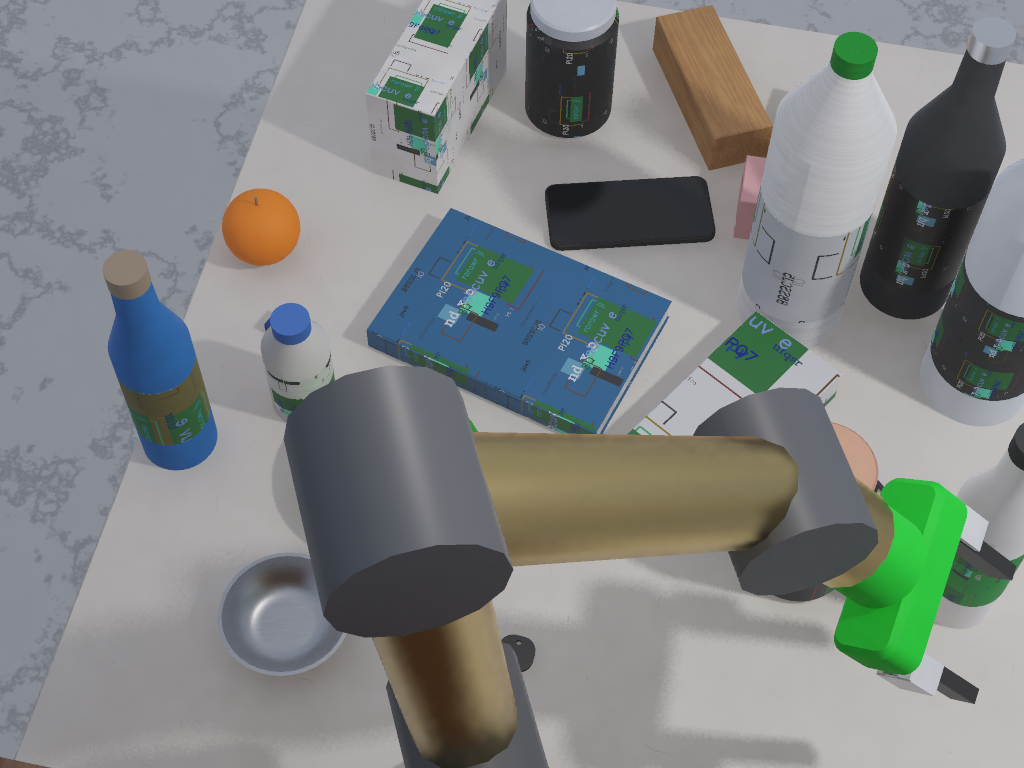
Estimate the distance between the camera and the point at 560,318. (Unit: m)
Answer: 1.36 m
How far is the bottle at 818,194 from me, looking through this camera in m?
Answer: 1.20 m
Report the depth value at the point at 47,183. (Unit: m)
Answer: 2.54 m
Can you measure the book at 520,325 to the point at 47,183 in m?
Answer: 1.41 m
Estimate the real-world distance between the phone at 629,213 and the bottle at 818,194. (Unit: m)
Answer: 0.27 m
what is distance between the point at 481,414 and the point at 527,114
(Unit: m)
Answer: 0.32 m
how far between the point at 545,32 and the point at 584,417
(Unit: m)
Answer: 0.33 m
